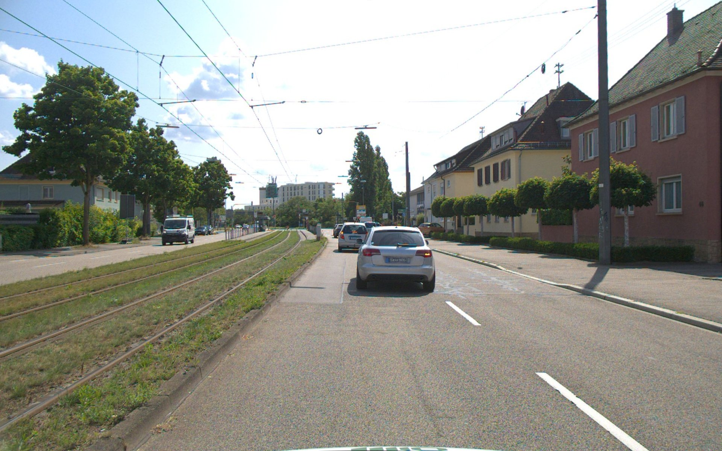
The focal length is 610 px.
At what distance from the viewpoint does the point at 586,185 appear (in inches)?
1089

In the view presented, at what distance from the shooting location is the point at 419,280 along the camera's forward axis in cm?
1337

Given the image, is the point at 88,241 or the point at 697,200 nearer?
the point at 697,200

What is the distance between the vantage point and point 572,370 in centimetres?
658

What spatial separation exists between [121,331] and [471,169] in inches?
2328

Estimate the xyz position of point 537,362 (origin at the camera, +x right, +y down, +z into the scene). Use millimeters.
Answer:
(1933, 1519, 6855)

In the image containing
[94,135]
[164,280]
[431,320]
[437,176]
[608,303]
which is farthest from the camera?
[437,176]

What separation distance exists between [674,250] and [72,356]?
68.6ft

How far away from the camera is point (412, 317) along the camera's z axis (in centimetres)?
1012

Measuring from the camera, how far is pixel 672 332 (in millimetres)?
8899

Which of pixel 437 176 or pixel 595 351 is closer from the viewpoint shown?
pixel 595 351

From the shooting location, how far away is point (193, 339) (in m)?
7.77

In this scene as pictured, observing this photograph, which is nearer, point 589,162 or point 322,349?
point 322,349

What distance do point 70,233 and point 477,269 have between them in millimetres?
36092

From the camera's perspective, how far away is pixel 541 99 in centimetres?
5287

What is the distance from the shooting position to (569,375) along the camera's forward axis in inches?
246

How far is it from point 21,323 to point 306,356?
16.6 feet

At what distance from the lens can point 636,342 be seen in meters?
8.12

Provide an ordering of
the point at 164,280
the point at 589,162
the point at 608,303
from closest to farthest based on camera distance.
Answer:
1. the point at 608,303
2. the point at 164,280
3. the point at 589,162

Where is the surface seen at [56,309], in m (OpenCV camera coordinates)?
(-5.55, 1.50, 10.86)

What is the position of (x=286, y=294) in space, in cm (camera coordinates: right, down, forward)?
(-172, 147, 1293)

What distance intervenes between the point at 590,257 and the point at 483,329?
55.1ft

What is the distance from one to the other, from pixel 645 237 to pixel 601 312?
1765cm
